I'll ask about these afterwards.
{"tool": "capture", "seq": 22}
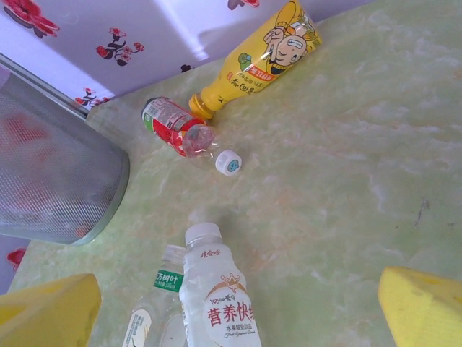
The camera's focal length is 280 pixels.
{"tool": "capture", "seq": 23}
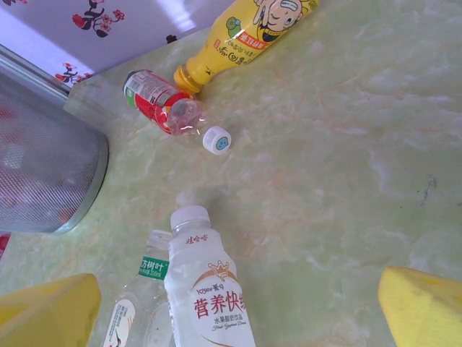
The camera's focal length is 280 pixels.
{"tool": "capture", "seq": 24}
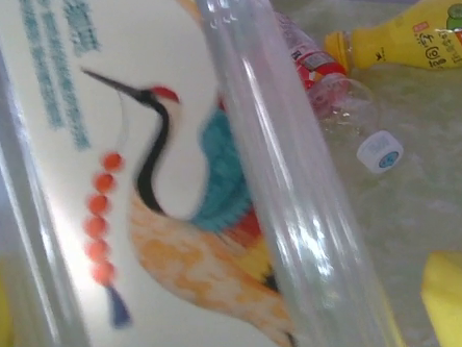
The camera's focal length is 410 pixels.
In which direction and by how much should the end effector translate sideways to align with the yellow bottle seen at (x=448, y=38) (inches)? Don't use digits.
right eight inches
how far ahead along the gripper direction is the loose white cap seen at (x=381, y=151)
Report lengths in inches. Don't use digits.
eight inches
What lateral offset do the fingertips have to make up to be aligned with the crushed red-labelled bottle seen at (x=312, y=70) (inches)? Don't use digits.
right three inches
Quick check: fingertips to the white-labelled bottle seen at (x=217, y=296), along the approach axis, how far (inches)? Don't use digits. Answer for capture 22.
four inches
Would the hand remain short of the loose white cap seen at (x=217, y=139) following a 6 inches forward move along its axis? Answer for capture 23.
yes
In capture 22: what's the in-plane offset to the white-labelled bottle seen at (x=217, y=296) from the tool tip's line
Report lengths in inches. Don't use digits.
left one inch, down five inches
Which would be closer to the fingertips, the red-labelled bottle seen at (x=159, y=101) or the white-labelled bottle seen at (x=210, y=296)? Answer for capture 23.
the white-labelled bottle
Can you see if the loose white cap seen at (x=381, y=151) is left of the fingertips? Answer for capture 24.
no
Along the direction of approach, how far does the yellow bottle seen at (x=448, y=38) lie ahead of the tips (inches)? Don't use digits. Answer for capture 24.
eleven inches
